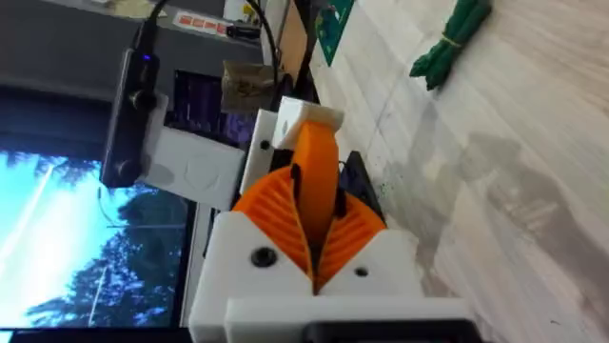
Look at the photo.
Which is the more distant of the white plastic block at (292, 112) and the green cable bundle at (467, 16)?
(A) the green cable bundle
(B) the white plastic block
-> A
